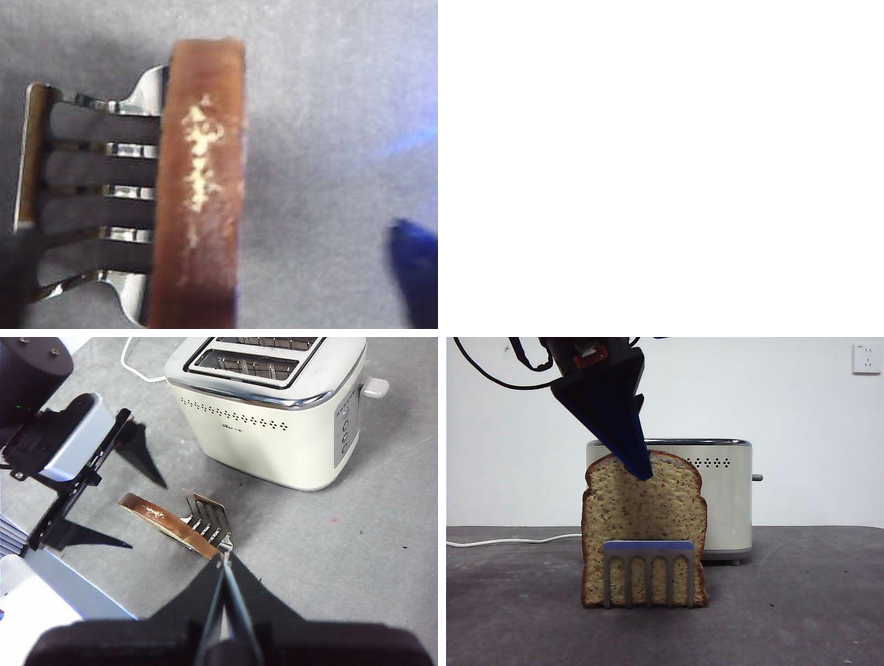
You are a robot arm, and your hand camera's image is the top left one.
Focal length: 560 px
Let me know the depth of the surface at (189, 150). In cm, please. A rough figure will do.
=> 11 cm
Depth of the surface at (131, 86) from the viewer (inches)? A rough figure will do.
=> 10 in
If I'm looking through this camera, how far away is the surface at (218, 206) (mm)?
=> 105 mm
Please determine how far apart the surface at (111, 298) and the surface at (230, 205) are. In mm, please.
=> 173 mm
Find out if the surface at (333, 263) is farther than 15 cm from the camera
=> Yes
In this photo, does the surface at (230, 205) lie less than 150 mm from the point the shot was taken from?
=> Yes
